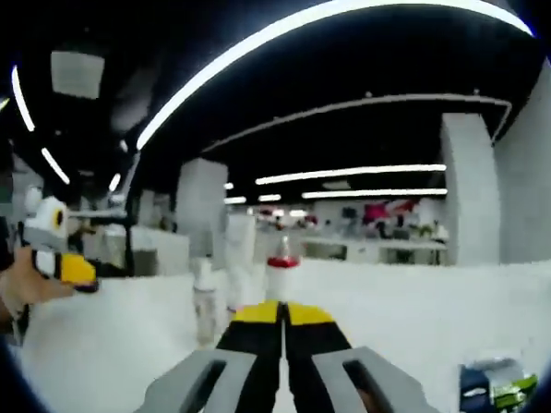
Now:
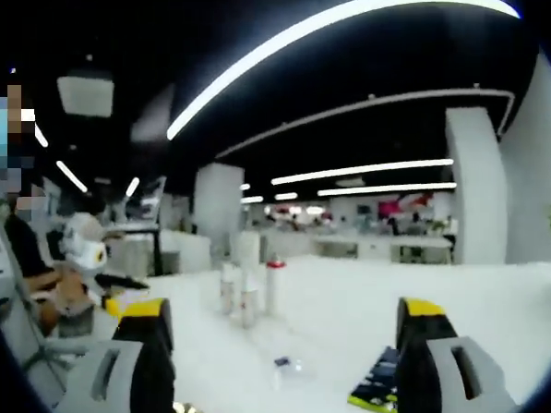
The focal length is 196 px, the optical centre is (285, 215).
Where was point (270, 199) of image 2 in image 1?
[253, 200]
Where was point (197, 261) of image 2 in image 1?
[175, 262]
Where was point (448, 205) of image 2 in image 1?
[433, 211]
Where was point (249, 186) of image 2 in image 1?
[233, 185]
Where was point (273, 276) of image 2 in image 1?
[281, 283]
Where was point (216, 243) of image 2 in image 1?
[196, 243]
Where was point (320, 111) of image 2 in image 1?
[313, 108]
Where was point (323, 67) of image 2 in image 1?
[320, 62]
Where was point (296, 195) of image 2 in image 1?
[280, 197]
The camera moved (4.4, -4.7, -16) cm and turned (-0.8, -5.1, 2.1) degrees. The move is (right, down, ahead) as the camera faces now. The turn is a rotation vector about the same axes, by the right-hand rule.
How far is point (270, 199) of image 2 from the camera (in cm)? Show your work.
Same point in image 1: (253, 200)
Lens distortion: small
Without the rotation = (253, 200) rotated by (0.8, 5.1, -2.1) degrees = (270, 198)
Disparity in y = 198 − 199 = -1 px, too small to triangulate
Depth ≈ 560.6 cm
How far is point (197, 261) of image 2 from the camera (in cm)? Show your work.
Same point in image 1: (175, 262)
Lens distortion: too large to triangulate
Depth ≈ 202.5 cm
